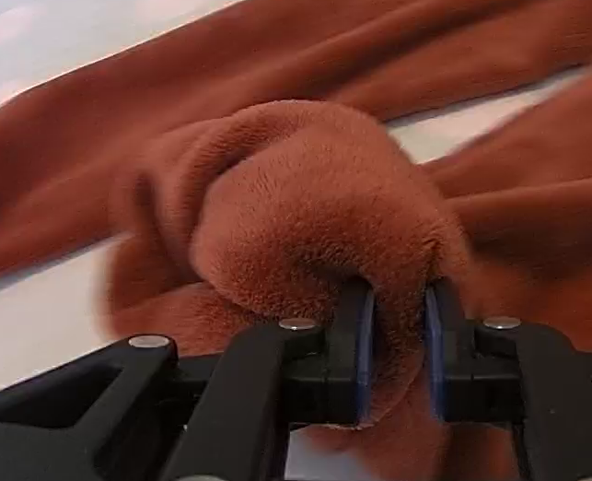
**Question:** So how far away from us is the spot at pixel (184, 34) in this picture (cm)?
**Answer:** 45.1 centimeters

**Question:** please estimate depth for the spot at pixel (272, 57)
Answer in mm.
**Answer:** 437 millimeters

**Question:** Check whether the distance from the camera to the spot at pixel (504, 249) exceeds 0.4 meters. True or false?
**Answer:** False

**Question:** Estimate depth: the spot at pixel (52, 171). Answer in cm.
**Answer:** 40.7 centimeters

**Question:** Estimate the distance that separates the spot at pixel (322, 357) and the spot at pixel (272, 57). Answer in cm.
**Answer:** 36.3 centimeters

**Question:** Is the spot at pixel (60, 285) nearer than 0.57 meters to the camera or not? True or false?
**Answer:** True

